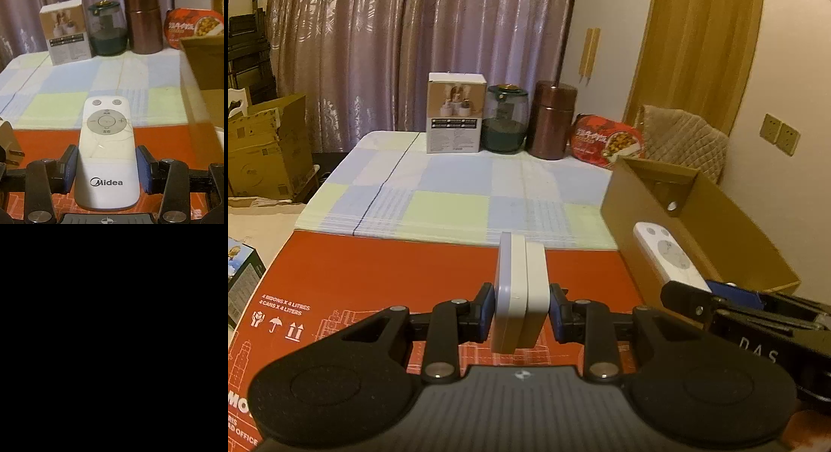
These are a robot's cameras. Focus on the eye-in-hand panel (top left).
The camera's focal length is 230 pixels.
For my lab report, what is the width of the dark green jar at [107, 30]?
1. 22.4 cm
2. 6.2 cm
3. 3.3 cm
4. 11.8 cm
4. 11.8 cm
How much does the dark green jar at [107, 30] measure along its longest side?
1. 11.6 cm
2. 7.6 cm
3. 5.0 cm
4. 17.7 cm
4. 17.7 cm
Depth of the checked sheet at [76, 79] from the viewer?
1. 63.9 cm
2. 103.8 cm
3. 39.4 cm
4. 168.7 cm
1. 63.9 cm
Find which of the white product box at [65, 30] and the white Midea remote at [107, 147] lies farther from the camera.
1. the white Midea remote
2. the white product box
2. the white product box
